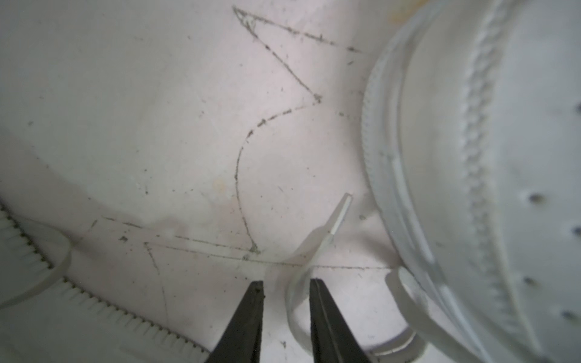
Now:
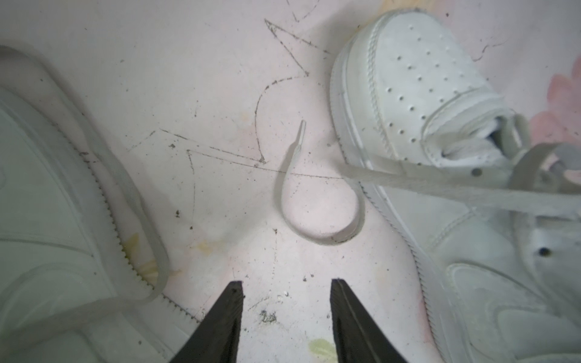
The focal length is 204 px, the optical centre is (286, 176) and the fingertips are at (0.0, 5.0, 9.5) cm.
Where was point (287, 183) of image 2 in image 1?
[298, 282]
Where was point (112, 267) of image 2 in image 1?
out of view
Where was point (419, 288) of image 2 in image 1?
out of view
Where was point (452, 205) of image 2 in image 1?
out of view
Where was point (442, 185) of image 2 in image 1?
out of view
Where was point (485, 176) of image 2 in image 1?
out of view
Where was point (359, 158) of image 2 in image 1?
[425, 272]
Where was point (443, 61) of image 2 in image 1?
out of view
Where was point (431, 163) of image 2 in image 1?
out of view
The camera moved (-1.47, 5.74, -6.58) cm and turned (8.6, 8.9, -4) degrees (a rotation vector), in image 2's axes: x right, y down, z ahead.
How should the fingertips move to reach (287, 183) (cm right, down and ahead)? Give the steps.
Same point in image 1: (298, 282)
Lens distortion: small
Without the rotation = (298, 282) rotated by (-8.6, -8.9, 4) degrees = (256, 325)
Parallax in y = 325 - 183 = 142 px
Pixels from centre = 325 - 176 = 149 px
Depth = (focal length * move down - pixels from centre * move ahead) / parallax = (204 * 5.74 - 149 * (-6.58)) / 142 = (1170.96 - (-980.42)) / 142 = 2151.38 / 142 = 15.2 cm
Right of the camera = (x - centre x) * depth / focal length = (287 - 286) * 15.2 / 204 = 0.1 cm
Down from the camera = (y - centre y) * depth / focal length = (183 - 176) * 15.2 / 204 = 0.5 cm
From the fingertips = (right, down, depth) - fingertips = (0.1, 0.5, 15.2) - (0.0, 5.0, 9.5) = (0.1, -4.5, 5.7) cm
Between the fingers? no
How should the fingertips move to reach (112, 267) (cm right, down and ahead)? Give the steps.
Same point in image 1: out of view, so can't triangulate
Depth by eye ~ 11.8 cm
Right of the camera ~ -10.1 cm
Down from the camera ~ 4.9 cm
From the fingertips = (right, down, depth) - fingertips = (-10.1, 4.9, 11.8) - (0.0, 5.0, 9.5) = (-10.1, -0.1, 2.3) cm
Between the fingers? no
